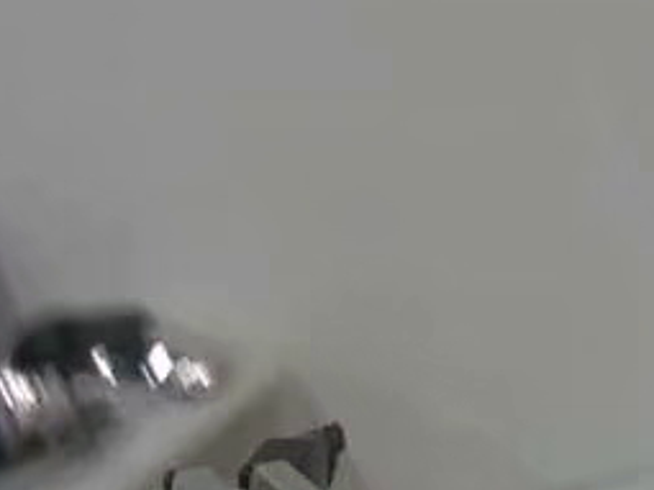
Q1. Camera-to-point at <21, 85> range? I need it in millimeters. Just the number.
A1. 823

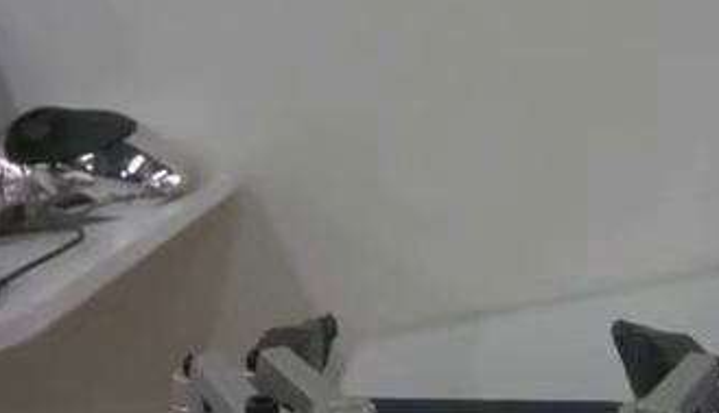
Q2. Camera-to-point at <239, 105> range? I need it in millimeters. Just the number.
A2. 741

